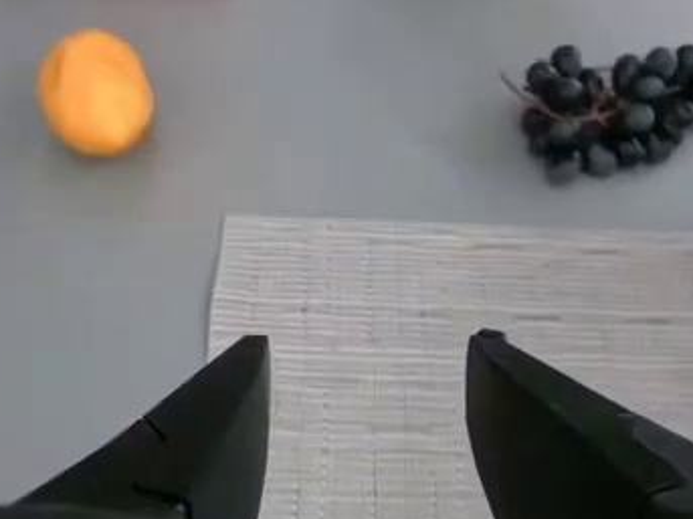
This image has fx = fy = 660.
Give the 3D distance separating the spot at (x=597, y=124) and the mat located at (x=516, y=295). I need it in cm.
11.5
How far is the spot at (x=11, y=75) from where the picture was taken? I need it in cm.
38.2
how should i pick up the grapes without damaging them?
gently, without squeezing them
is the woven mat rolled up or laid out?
laid out flat
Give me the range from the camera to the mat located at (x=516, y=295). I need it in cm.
32.3
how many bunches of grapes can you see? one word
one
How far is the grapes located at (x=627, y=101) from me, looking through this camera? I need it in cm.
36.4
